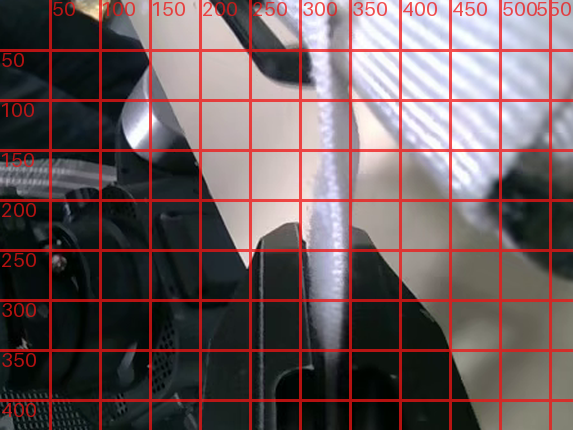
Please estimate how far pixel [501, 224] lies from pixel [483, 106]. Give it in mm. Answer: 15 mm
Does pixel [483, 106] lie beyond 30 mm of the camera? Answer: yes
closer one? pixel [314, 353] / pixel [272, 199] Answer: pixel [314, 353]
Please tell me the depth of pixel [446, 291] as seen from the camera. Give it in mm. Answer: 109 mm
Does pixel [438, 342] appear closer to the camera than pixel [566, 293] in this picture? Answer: yes
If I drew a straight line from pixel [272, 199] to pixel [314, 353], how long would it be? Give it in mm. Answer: 81 mm
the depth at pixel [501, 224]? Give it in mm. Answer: 65 mm
